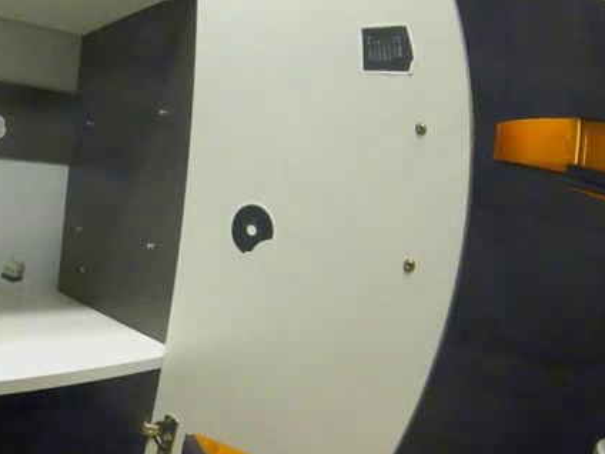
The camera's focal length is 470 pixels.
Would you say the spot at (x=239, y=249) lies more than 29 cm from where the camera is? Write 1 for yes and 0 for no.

1

